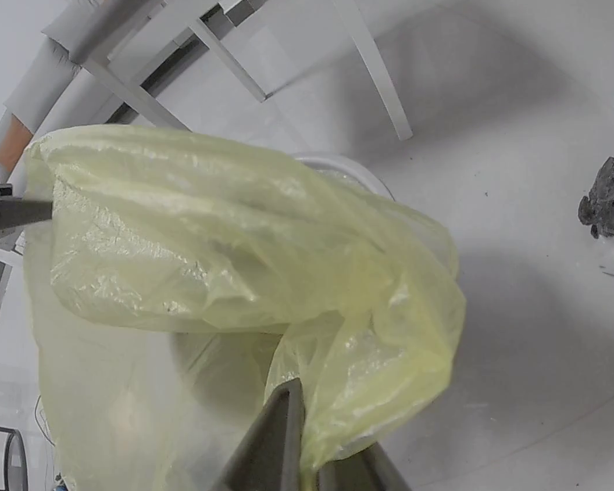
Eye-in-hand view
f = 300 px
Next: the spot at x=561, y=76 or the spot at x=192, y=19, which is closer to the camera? the spot at x=192, y=19
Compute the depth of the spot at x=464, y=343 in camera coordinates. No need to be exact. 340 millimeters
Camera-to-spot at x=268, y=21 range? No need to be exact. 1116 millimeters
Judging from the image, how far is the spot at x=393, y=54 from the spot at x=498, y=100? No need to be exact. 297 millimeters
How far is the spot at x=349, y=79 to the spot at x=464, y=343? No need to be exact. 610 millimeters
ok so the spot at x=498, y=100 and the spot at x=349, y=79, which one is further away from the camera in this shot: the spot at x=349, y=79
